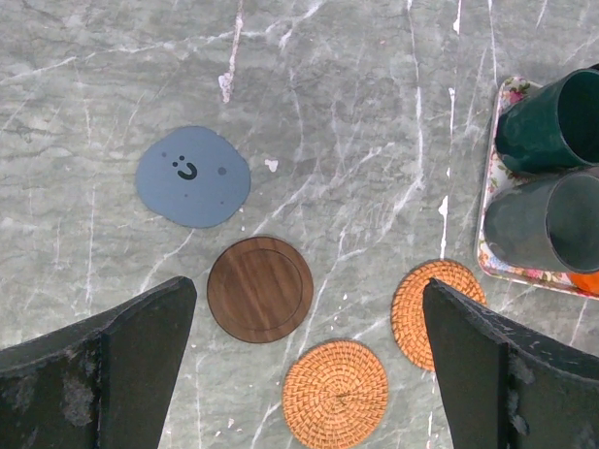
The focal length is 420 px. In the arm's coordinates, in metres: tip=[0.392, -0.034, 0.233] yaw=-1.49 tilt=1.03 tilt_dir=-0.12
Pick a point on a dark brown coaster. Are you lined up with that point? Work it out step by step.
Dark brown coaster: pixel (259, 281)
Going straight down, the gripper lands at: (233, 281)
Offset right in the picture ~ 0.022 m
Offset up in the picture ~ 0.000 m
Picture right, in the arm's axes = (cos(yaw), sin(yaw)) = (cos(-1.49), sin(-1.49)) = (0.081, -0.997)
Picture up, in the arm's axes = (-sin(yaw), cos(yaw)) = (0.997, 0.081)
Move = offset right * picture right + offset up * picture up = 0.022 * (0.081, -0.997) + 0.000 * (0.997, 0.081) = (0.002, -0.022) m
New position = tip + move = (0.392, -0.034) + (0.002, -0.022) = (0.394, -0.056) m
Length of the move = sqrt(0.002**2 + (-0.022)**2) = 0.022 m
Lined up (within 0.02 m)? 0.022 >= 0.02, so no
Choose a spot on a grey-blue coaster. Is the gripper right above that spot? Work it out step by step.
Grey-blue coaster: pixel (194, 170)
Going straight down, the gripper lands at: (233, 281)
Offset right in the picture ~ -0.035 m
Offset up in the picture ~ 0.091 m
Picture right, in the arm's axes = (cos(yaw), sin(yaw)) = (cos(-1.49), sin(-1.49)) = (0.081, -0.997)
Picture up, in the arm's axes = (-sin(yaw), cos(yaw)) = (0.997, 0.081)
Move = offset right * picture right + offset up * picture up = -0.035 * (0.081, -0.997) + 0.091 * (0.997, 0.081) = (0.088, 0.042) m
New position = tip + move = (0.392, -0.034) + (0.088, 0.042) = (0.480, 0.008) m
Length of the move = sqrt(0.088**2 + 0.042**2) = 0.098 m
Lined up (within 0.02 m)? 0.098 >= 0.02, so no
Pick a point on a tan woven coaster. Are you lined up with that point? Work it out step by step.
Tan woven coaster: pixel (334, 395)
Going straight down, the gripper lands at: (233, 281)
Offset right in the picture ~ 0.093 m
Offset up in the picture ~ -0.100 m
Picture right, in the arm's axes = (cos(yaw), sin(yaw)) = (cos(-1.49), sin(-1.49)) = (0.081, -0.997)
Picture up, in the arm's axes = (-sin(yaw), cos(yaw)) = (0.997, 0.081)
Move = offset right * picture right + offset up * picture up = 0.093 * (0.081, -0.997) + (-0.100) * (0.997, 0.081) = (-0.092, -0.101) m
New position = tip + move = (0.392, -0.034) + (-0.092, -0.101) = (0.300, -0.135) m
Length of the move = sqrt((-0.092)**2 + (-0.101)**2) = 0.137 m
Lined up (within 0.02 m)? 0.137 >= 0.02, so no
